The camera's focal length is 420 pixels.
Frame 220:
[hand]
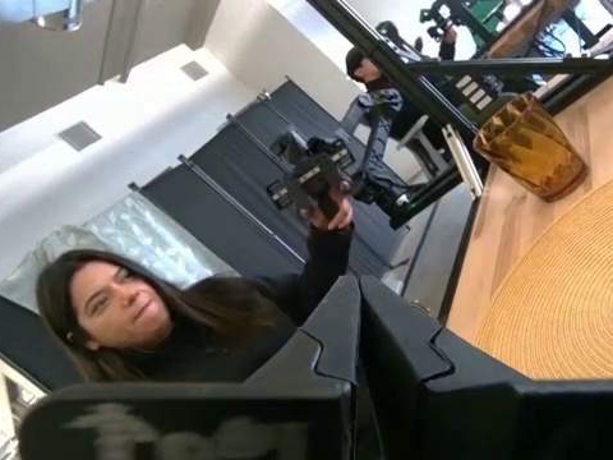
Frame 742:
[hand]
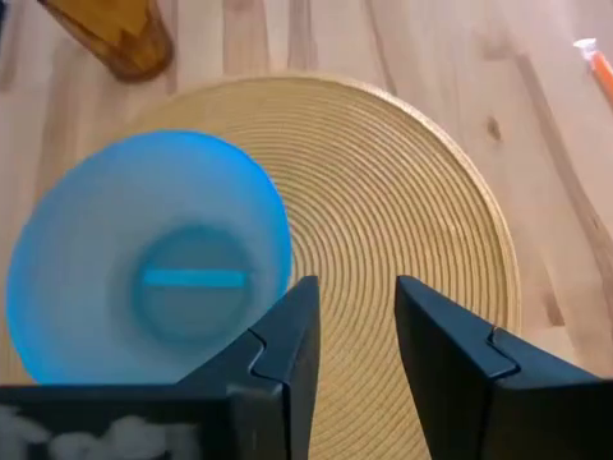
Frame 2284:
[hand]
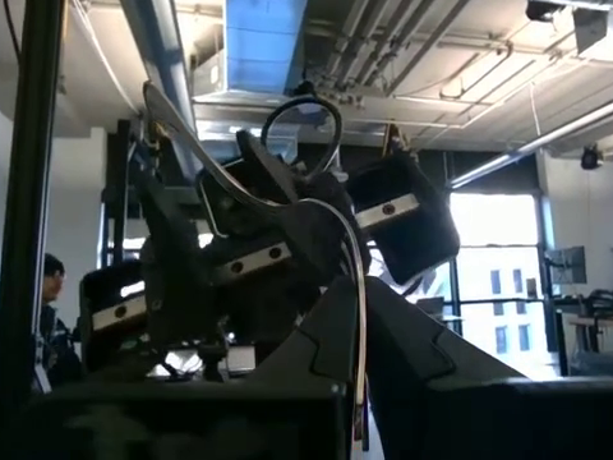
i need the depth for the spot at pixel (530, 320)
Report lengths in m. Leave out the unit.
4.45
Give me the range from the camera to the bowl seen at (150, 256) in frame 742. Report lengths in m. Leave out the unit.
0.31
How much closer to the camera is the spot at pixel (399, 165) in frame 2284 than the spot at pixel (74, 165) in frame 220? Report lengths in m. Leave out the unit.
2.84
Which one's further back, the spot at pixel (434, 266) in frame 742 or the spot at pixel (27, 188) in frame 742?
spot at pixel (27, 188) in frame 742
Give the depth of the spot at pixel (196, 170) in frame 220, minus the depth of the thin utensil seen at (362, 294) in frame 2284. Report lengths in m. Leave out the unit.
3.11
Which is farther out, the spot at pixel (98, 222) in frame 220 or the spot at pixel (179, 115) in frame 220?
spot at pixel (179, 115) in frame 220
